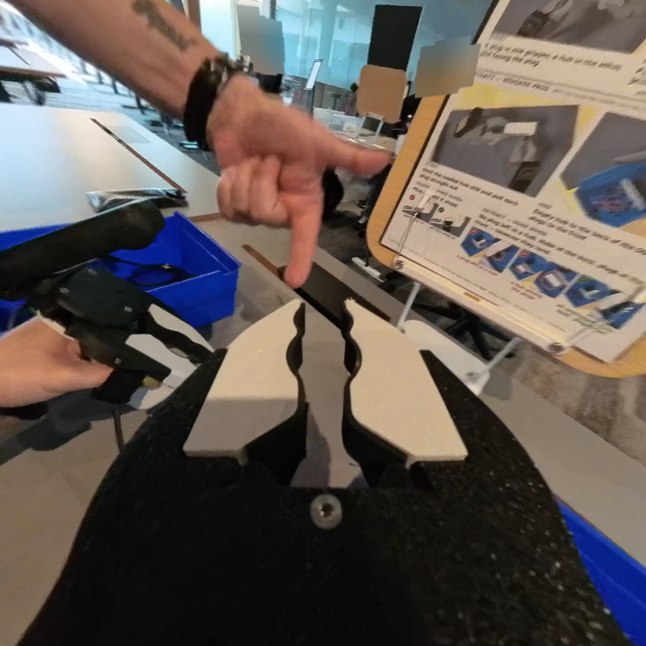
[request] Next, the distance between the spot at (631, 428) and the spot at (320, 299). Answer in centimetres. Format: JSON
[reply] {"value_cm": 185.4}
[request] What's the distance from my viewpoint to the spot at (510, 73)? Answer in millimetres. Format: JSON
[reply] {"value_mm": 272}
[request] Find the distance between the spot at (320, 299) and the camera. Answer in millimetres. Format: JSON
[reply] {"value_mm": 545}
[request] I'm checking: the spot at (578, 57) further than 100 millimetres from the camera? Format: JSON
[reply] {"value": true}
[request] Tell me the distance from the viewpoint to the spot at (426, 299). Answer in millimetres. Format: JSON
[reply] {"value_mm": 1911}
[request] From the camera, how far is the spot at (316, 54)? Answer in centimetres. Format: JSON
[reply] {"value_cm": 408.2}
